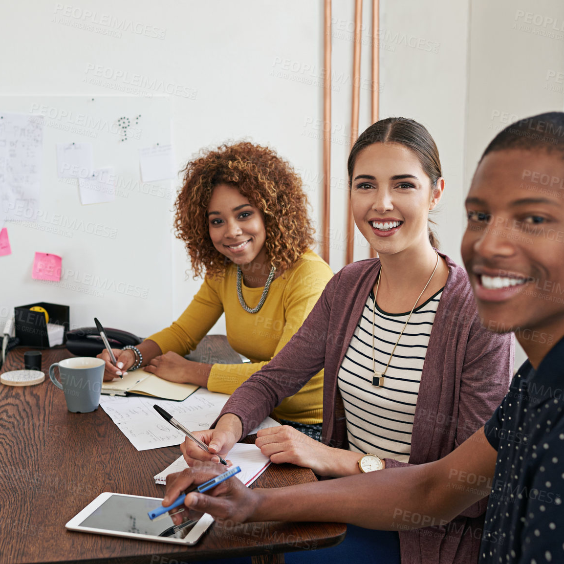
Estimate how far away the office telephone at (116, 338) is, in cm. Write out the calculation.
Opposite edges: (65, 341), (141, 341)
True span across the view ~ 23.6 cm
Apparent span = 141 - 65 = 76 px
Focal length ~ 620 px
Depth = focal length * true span / apparent span = 620 * 23.6 / 76 = 192.5 cm
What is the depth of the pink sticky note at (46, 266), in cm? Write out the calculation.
Opposite edges: (32, 266), (61, 266)
True span across the view ~ 10.7 cm
Apparent span = 61 - 32 = 29 px
Depth = focal length * true span / apparent span = 620 * 10.7 / 29 = 228.8 cm
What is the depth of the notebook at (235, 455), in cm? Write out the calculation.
Opposite edges: (154, 477), (269, 461)
True span across the view ~ 21.3 cm
Apparent span = sqrt((269 - 154)**2 + (477 - 461)**2) = 116 px
Depth = focal length * true span / apparent span = 620 * 21.3 / 116 = 113.8 cm
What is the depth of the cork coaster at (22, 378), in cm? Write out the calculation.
Opposite edges: (0, 377), (45, 377)
True span across the view ~ 12.0 cm
Apparent span = 45 - 0 = 45 px
Depth = focal length * true span / apparent span = 620 * 12.0 / 45 = 165.3 cm
